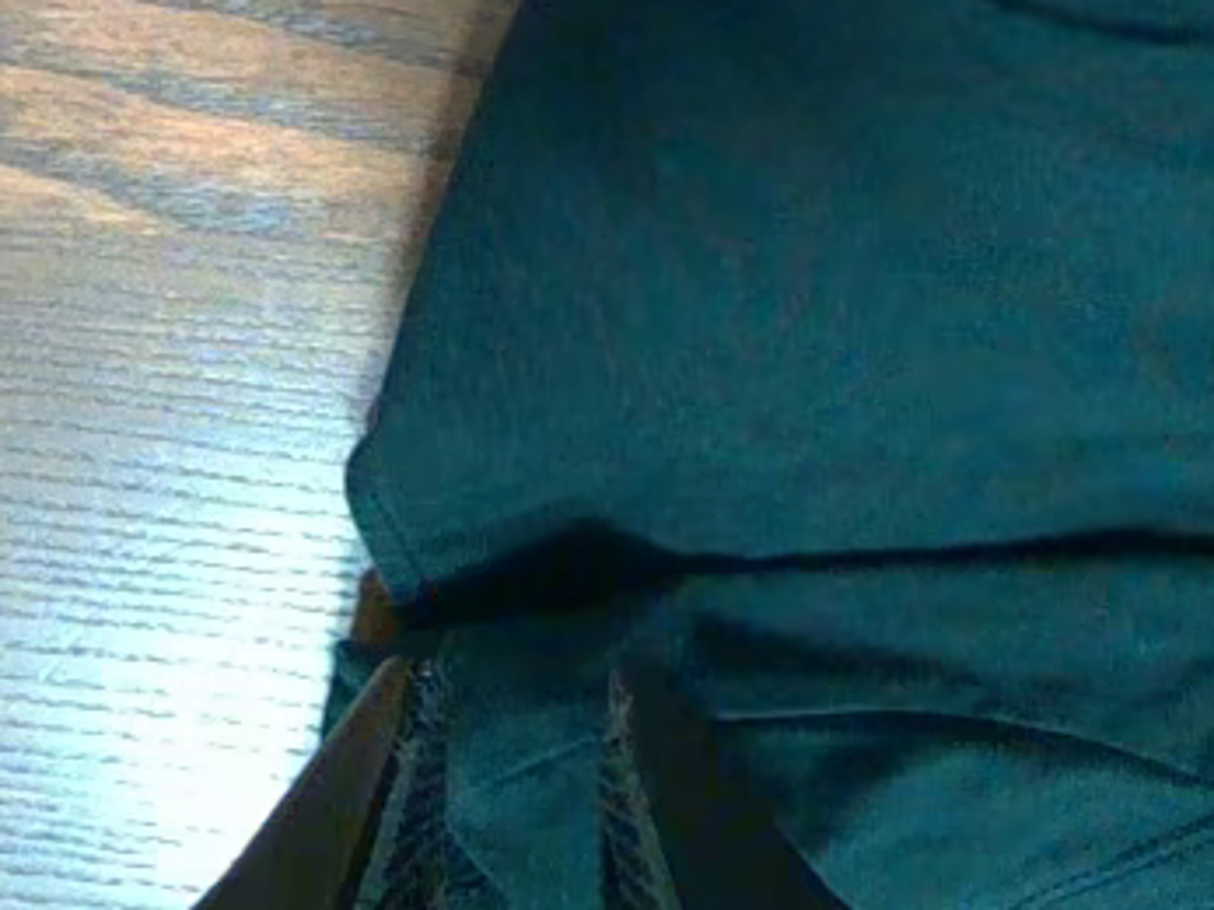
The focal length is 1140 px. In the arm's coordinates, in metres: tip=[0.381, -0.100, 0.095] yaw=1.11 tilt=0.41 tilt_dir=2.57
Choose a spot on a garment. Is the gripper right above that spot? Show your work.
Garment: pixel (1002, 376)
Where the gripper would land: (467, 483)
Error right in the image ≈ 0.092 m
Error up in the image ≈ 0.018 m
Image right, in the arm's axes = (cos(yaw), sin(yaw)) = (cos(1.11), sin(1.11)) = (0.445, 0.896)
Image up, in the arm's axes = (-sin(yaw), cos(yaw)) = (-0.896, 0.445)
Move = error right × image right + error up × image up = 0.092 × (0.445, 0.896) + 0.018 × (-0.896, 0.445) = (0.025, 0.090) m
Target = tip + move = (0.381, -0.100) + (0.025, 0.090) = (0.406, -0.010) m
Distance to move = √(0.025² + 0.090²) = 0.093 m
Lined up (within 0.02 m)? 0.093 ≥ 0.02, so no
